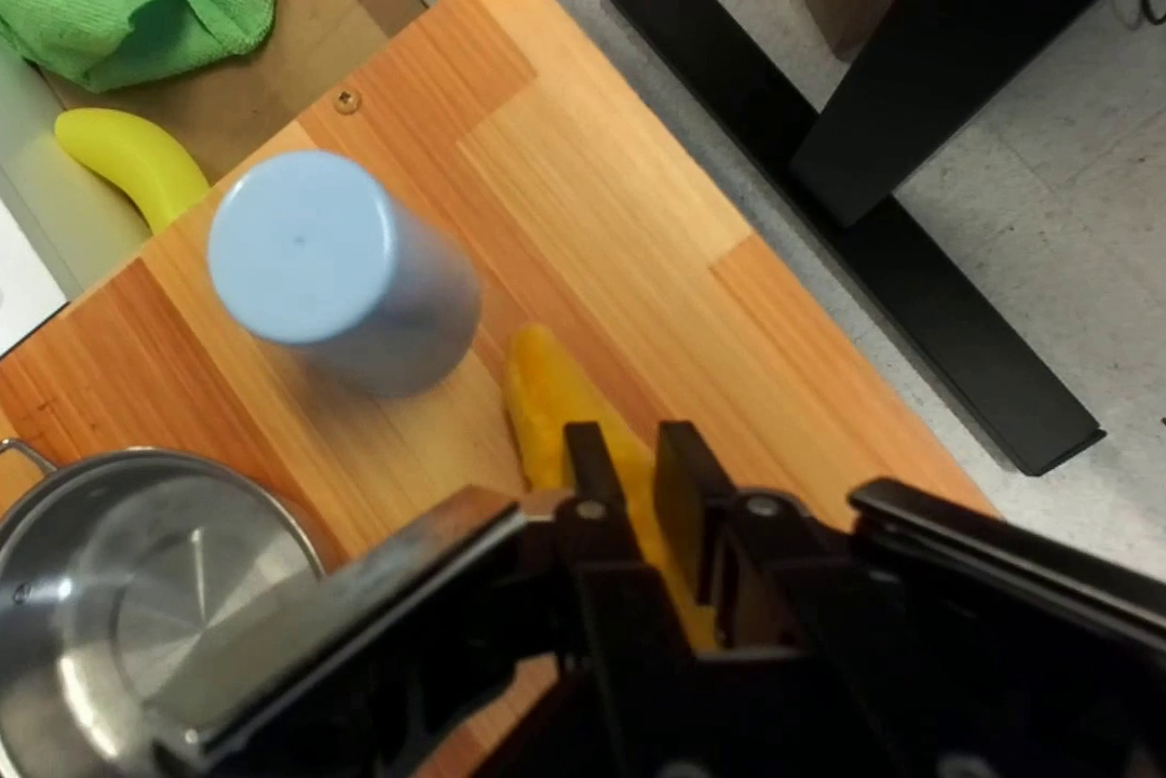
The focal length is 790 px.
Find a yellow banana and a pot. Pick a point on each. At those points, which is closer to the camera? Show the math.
Yellow banana: at (114, 142), depth ≈ 33.1 cm
Pot: at (144, 544), depth ≈ 21.3 cm
Comparison: 21.3 < 33.1
Answer: pot
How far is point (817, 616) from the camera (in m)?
0.093
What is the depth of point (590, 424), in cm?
16.8
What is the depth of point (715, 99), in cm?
85.6
